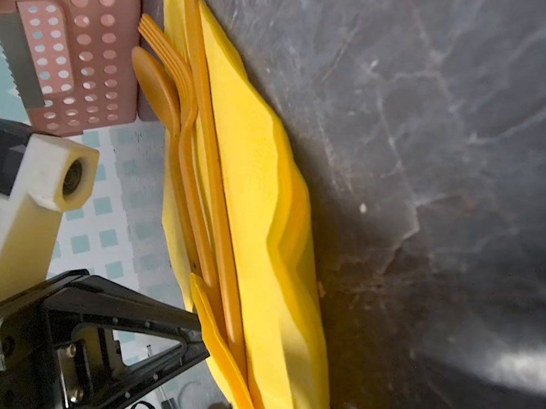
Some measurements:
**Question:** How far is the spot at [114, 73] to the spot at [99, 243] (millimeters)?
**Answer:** 519mm or so.

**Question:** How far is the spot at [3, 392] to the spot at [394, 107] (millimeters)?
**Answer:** 193mm or so.

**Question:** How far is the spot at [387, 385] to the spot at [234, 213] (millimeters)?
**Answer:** 85mm or so.

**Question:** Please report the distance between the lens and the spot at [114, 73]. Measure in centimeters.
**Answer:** The depth is 29.1cm.

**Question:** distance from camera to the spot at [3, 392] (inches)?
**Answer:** It's 6.5in away.

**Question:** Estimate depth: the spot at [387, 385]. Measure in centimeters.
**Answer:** 8.8cm, roughly.

